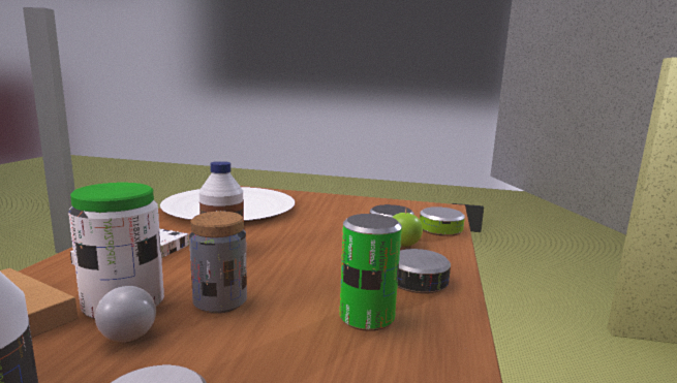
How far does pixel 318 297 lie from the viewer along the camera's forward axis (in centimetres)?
59.6

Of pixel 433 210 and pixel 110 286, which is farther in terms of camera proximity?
pixel 433 210

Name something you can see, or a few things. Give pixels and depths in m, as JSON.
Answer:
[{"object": "can", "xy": [423, 270], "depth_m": 0.606}]

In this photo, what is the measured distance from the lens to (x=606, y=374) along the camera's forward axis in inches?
70.23

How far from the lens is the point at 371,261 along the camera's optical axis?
0.49 meters

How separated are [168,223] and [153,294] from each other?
34.7 centimetres

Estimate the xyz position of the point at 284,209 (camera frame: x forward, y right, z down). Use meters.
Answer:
(0.939, -0.108, 0.036)

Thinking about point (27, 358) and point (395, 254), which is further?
point (395, 254)

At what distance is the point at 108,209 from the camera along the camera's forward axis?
495 millimetres

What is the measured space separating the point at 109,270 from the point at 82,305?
62 millimetres

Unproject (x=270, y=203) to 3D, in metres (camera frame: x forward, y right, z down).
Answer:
(1.005, -0.147, 0.028)

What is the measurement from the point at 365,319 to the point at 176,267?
31.2cm

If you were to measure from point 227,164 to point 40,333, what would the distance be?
0.32m

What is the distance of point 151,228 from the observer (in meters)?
0.53

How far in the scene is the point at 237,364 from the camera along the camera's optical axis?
452mm

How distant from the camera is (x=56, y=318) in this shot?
50.9 cm

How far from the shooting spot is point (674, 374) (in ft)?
5.88
